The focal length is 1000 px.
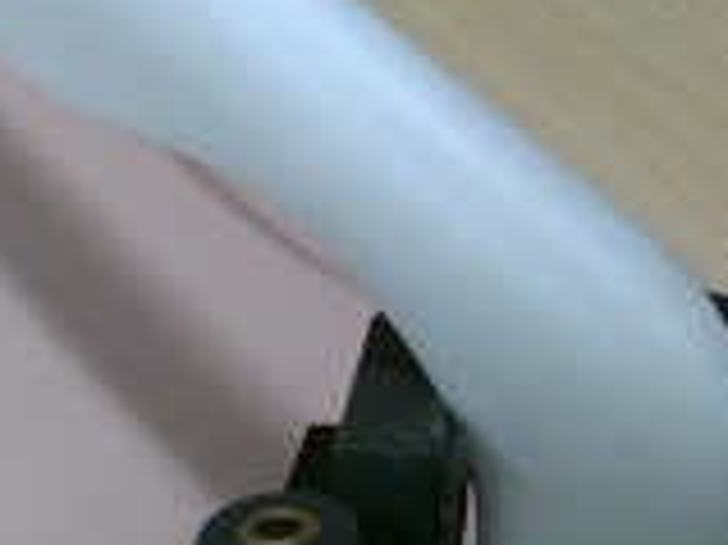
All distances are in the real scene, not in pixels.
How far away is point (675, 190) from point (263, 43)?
289 millimetres

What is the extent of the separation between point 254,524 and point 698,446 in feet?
0.113

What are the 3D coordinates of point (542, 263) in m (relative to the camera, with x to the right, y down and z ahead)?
(0.014, -0.001, 0.078)

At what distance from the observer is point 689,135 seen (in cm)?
35.8

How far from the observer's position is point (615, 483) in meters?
0.077

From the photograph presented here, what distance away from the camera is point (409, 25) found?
39.3 cm

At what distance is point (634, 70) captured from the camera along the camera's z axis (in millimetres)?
373

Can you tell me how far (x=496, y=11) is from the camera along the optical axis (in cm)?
39.2

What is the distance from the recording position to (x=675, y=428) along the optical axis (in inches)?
2.96

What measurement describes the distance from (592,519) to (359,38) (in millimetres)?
44

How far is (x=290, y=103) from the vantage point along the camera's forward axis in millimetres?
84

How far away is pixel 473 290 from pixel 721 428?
2.2 centimetres

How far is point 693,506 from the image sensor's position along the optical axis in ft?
0.247

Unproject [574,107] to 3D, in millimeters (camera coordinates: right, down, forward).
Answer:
(79, -62, 368)

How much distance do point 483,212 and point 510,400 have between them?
15 millimetres

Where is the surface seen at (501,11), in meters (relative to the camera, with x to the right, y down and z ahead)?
(0.055, -0.102, 0.391)

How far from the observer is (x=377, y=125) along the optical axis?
8.2 cm
